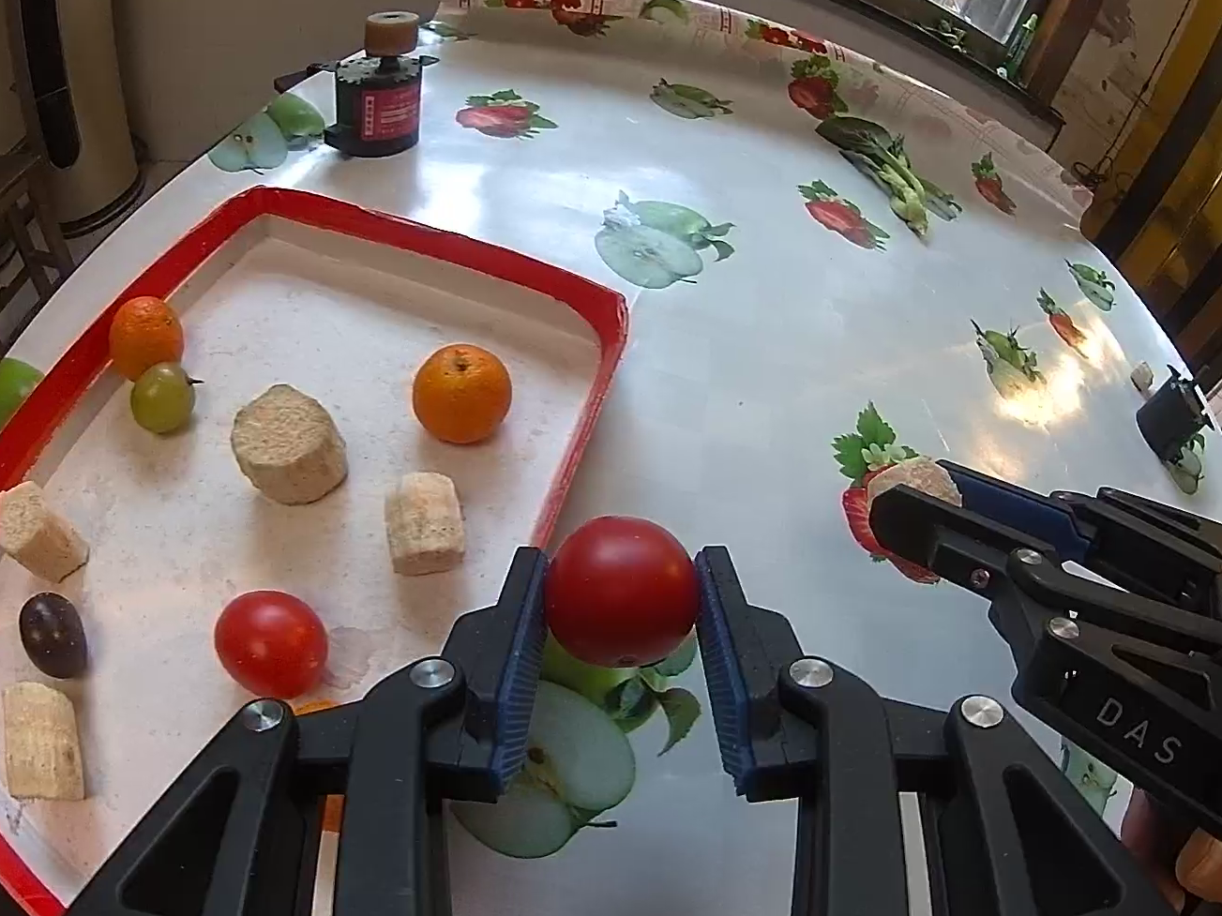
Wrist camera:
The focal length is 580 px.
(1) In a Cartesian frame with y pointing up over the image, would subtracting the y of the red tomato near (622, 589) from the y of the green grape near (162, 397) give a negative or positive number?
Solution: positive
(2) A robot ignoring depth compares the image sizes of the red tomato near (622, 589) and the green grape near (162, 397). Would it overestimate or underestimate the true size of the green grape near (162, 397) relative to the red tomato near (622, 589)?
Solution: underestimate
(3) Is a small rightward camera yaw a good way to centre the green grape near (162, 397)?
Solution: no
